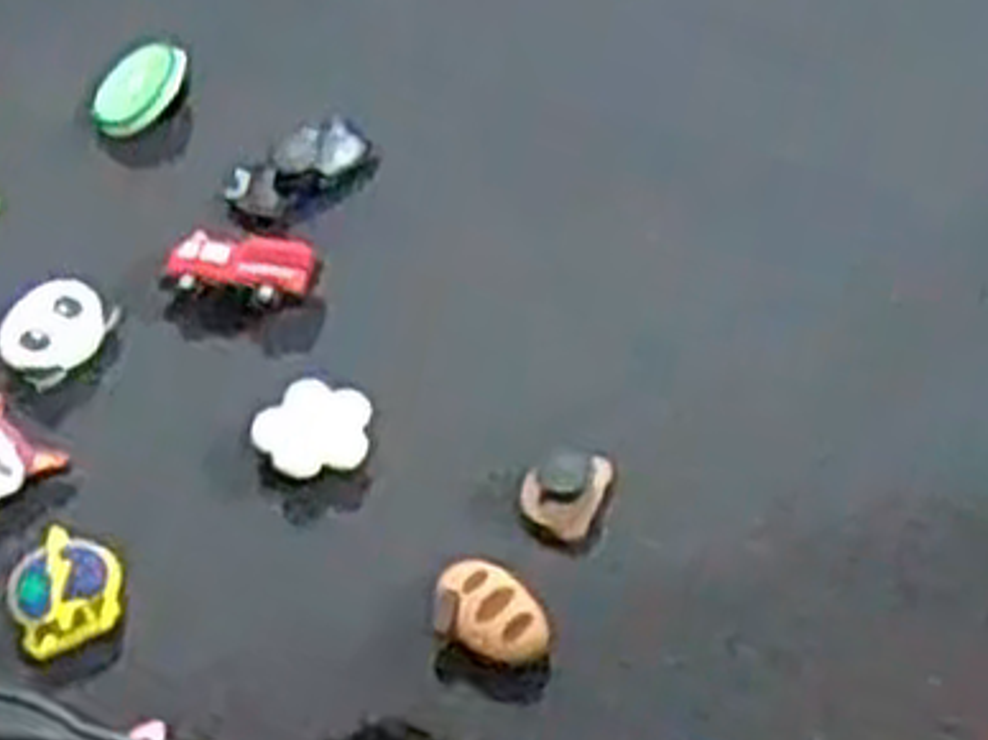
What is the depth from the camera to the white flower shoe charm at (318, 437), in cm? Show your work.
Edge pixels: (248, 433), (370, 433)
Real size across the view ≈ 2.5 cm
Apparent size = 370 - 248 = 122 px
Focal length ≈ 1950 px
Depth = focal length × real size / apparent size = 1950 × 2.5 / 122 = 40.0 cm
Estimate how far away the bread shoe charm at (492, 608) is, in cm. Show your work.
Edge pixels: (434, 620), (550, 621)
Real size across the view ≈ 2.2 cm
Apparent size = √((550 - 434)² + (621 - 620)²) = 116 px
Depth = focal length × real size / apparent size = 1950 × 2.2 / 116 = 37.0 cm
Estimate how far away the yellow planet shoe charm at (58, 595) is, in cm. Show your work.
Edge pixels: (51, 524), (51, 663)
Real size across the view ≈ 2.8 cm
Apparent size = 663 - 524 = 139 px
Depth = focal length × real size / apparent size = 1950 × 2.8 / 139 = 39.3 cm
